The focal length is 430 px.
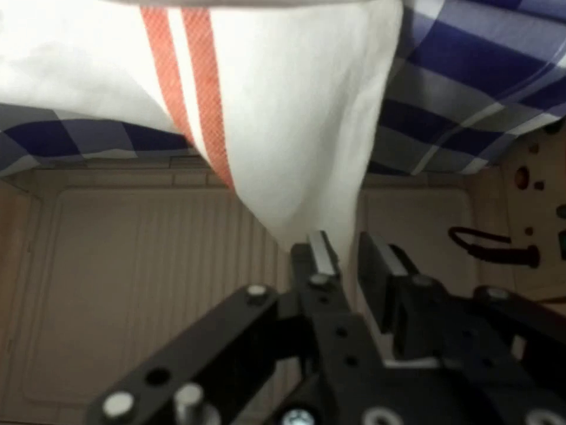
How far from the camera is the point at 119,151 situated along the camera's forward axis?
0.359m

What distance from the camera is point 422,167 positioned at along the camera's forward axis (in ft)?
1.008

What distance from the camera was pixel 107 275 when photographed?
16.29 inches

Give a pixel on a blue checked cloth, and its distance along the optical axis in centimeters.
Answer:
(474, 82), 18.6 centimeters

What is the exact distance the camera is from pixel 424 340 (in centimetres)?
10.4

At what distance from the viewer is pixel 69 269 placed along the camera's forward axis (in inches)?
16.41

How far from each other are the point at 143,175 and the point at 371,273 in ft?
1.089

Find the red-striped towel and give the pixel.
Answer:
[292, 124]

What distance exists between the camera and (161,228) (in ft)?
1.375

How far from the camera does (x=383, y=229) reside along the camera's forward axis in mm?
409

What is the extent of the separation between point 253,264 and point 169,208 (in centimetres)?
10.2

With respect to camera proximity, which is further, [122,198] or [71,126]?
[122,198]

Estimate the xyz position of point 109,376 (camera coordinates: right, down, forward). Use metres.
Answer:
(-0.159, 0.150, 0.388)

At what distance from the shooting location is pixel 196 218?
0.417 m

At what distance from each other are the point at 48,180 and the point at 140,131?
0.164 metres

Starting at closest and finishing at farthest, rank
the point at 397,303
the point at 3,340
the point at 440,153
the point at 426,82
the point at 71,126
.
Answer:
the point at 397,303 → the point at 426,82 → the point at 440,153 → the point at 71,126 → the point at 3,340

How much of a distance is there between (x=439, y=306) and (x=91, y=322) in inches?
14.69

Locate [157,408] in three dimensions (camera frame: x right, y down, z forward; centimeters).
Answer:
(-2.4, 3.7, 8.1)

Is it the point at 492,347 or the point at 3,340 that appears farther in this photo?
the point at 3,340
